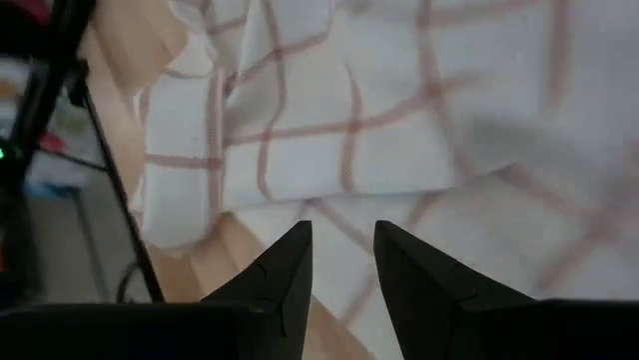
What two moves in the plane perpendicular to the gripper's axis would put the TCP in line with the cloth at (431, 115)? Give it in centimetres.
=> Right 4.0 centimetres, up 3.3 centimetres
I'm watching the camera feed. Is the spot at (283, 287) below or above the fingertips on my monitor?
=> Below
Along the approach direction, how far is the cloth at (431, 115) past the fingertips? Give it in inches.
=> 1.9 inches
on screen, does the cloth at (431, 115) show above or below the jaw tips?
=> Above
